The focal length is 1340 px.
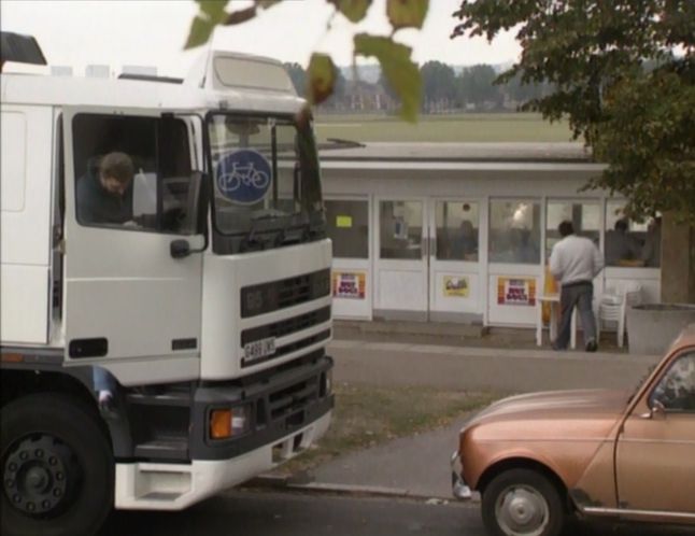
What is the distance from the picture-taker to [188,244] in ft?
26.0

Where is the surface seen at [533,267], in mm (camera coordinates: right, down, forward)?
(2656, -8, 19172)

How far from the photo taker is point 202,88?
8.13 metres

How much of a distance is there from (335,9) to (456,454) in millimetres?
5970

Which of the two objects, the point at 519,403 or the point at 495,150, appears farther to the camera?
the point at 495,150

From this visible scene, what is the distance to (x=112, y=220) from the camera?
7.93m

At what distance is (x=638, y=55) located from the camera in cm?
1582

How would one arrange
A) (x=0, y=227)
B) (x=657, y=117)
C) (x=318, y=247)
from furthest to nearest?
(x=657, y=117) > (x=318, y=247) > (x=0, y=227)

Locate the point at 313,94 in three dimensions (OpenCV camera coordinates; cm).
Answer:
(-8, -41, 320)

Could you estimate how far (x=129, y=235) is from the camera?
7922 millimetres

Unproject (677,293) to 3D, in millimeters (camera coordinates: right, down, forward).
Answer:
(4408, 338, 17906)

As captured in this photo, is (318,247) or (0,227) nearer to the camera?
(0,227)

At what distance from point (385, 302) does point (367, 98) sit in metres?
16.6

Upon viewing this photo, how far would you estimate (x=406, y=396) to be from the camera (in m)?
13.4

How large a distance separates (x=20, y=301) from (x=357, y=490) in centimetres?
338

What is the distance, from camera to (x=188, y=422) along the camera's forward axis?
804 centimetres

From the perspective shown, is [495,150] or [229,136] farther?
[495,150]

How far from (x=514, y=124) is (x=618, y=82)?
5833mm

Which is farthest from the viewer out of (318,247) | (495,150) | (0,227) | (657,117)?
(495,150)

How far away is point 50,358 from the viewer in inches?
309

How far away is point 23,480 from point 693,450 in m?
3.93

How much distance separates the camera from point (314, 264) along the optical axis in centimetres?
911

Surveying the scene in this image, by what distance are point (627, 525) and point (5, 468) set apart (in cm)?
376
